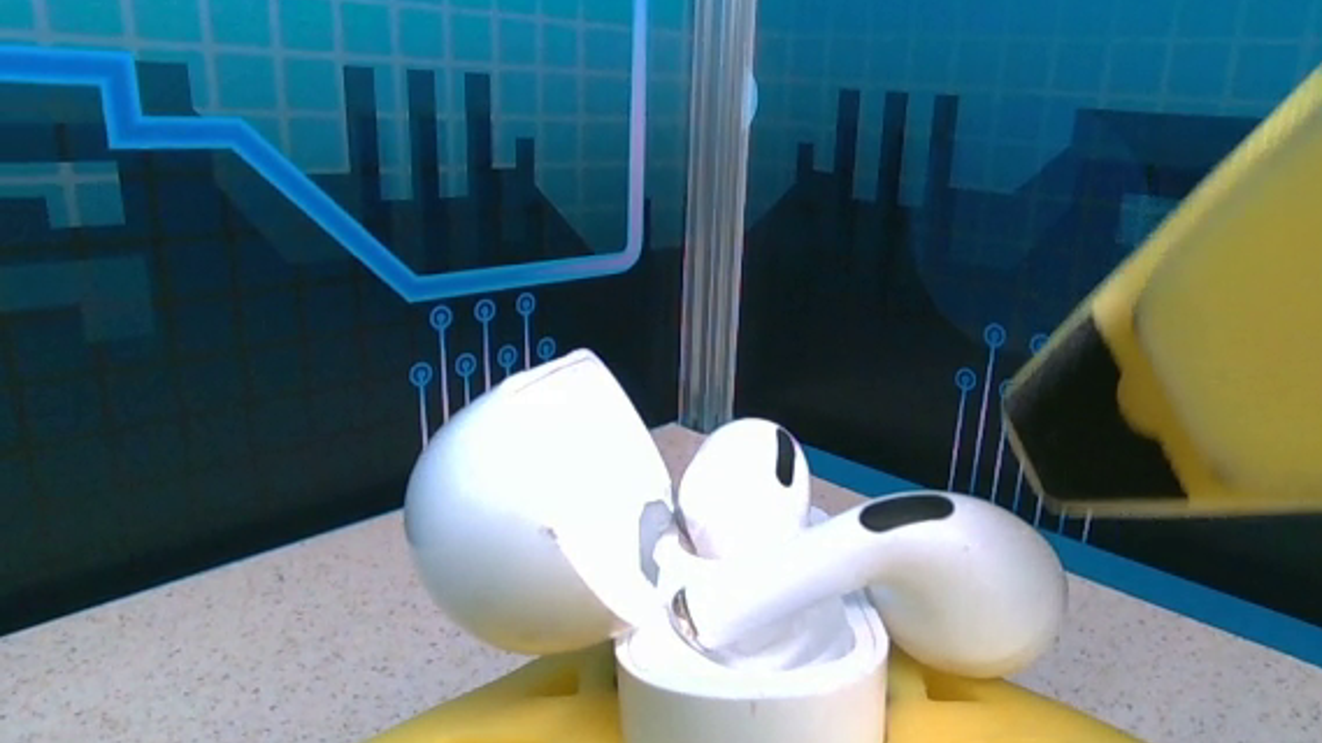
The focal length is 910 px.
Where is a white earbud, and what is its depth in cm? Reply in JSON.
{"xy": [967, 588], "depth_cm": 7.2}
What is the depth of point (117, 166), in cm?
48.2
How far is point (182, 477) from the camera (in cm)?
54.3
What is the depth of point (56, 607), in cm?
50.8
